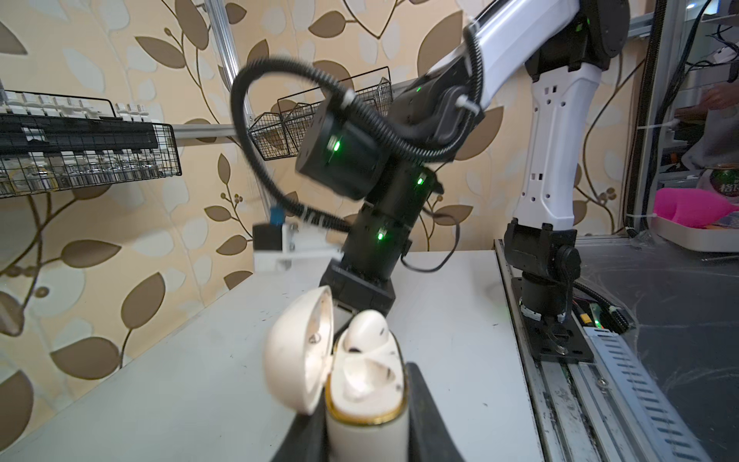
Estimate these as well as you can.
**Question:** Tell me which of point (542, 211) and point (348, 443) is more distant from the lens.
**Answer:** Point (542, 211)

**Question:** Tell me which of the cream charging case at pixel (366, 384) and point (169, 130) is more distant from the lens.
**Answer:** Point (169, 130)

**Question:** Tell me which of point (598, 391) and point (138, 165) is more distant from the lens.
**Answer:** Point (138, 165)

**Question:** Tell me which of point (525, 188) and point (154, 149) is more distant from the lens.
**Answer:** Point (154, 149)

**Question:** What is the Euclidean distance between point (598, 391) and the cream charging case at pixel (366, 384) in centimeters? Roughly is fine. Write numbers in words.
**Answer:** Thirty-eight centimetres

